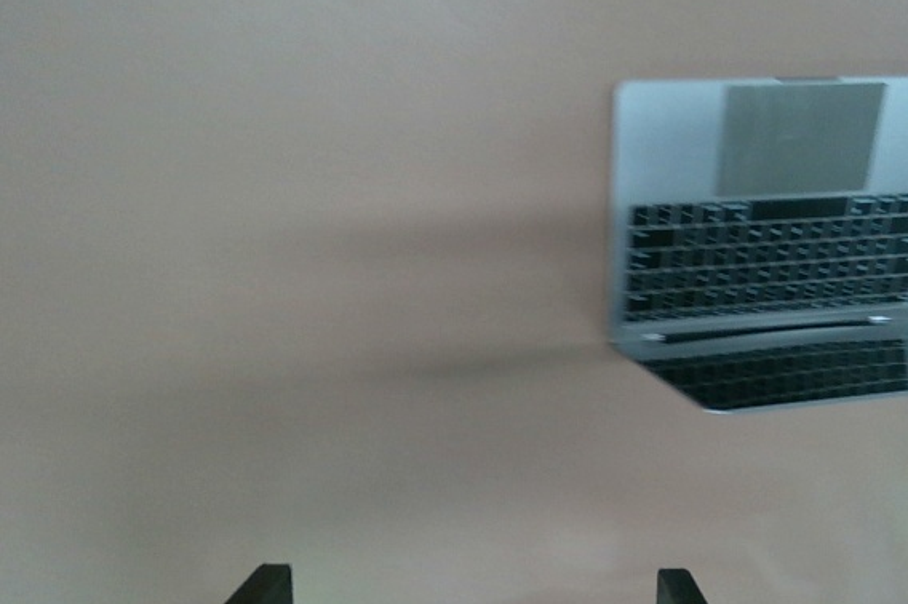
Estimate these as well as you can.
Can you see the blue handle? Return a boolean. False
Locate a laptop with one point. column 768, row 227
